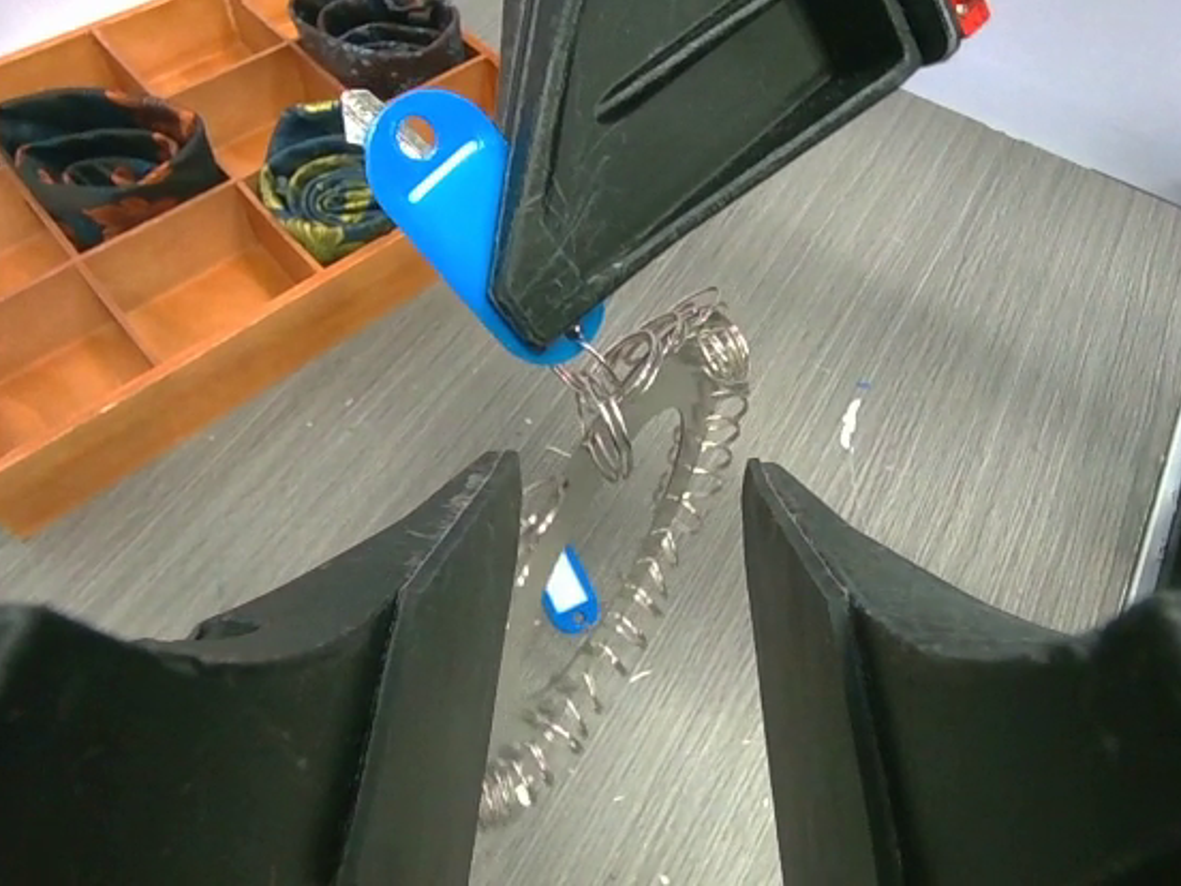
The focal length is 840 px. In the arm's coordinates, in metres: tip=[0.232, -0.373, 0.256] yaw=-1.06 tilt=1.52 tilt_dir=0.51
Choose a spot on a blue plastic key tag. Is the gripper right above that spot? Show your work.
Blue plastic key tag: at (443, 206)
Going straight down, the gripper lands at: (597, 763)
Offset right in the picture ≈ -0.030 m
Offset up in the picture ≈ 0.019 m
Picture right, in the arm's axes = (cos(yaw), sin(yaw)) = (cos(-1.06), sin(-1.06)) = (0.489, -0.872)
Picture up, in the arm's axes = (-sin(yaw), cos(yaw)) = (0.872, 0.489)
Move = offset right × picture right + offset up × picture up = -0.030 × (0.489, -0.872) + 0.019 × (0.872, 0.489) = (0.002, 0.035) m
Target = tip + move = (0.232, -0.373) + (0.002, 0.035) = (0.234, -0.338) m
Distance to move = √(0.002² + 0.035²) = 0.035 m
Lined up (within 0.02 m)? 0.035 ≥ 0.02, so no
